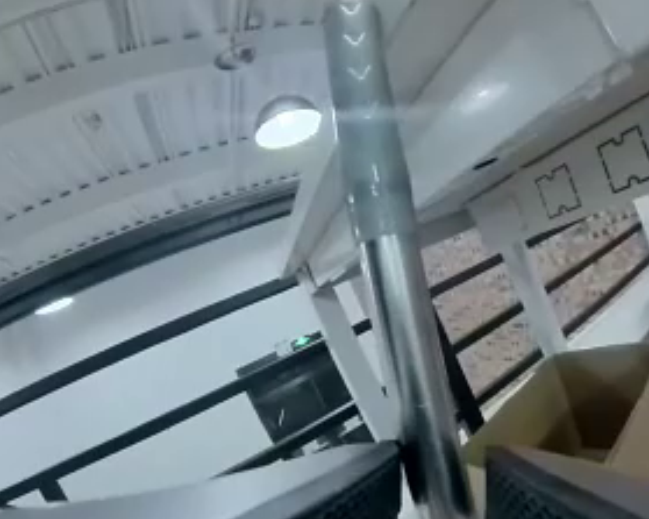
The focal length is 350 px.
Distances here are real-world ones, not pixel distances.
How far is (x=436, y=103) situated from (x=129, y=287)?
20.423ft

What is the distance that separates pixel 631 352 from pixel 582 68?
0.751 m

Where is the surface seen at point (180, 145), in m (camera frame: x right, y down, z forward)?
(-1.708, -1.298, 4.154)

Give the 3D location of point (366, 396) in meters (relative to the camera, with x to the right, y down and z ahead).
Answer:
(0.069, 0.257, 0.635)

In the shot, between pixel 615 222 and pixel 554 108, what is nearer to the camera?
pixel 554 108

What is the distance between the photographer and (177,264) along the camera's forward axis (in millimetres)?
5793

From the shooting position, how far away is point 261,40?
277.4 cm

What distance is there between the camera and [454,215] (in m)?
0.736

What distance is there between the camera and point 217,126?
406.8cm

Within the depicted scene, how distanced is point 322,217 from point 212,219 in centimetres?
54.7

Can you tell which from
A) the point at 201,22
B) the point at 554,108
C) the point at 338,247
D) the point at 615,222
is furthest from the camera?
the point at 201,22

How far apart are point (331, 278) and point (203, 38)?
116.19 inches

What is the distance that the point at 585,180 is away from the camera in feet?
1.293

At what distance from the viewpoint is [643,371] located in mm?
504

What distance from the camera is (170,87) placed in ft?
10.181

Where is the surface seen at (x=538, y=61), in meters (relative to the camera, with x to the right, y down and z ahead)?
(0.068, -0.070, 0.096)

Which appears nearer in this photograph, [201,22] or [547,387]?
[547,387]

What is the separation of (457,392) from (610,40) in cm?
94.3

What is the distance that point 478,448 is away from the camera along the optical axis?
23.08 inches

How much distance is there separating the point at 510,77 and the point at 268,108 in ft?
8.206

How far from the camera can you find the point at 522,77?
0.346ft

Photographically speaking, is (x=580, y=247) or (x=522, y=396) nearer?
(x=522, y=396)

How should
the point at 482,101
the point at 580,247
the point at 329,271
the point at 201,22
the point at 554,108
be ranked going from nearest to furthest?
the point at 554,108
the point at 482,101
the point at 329,271
the point at 580,247
the point at 201,22
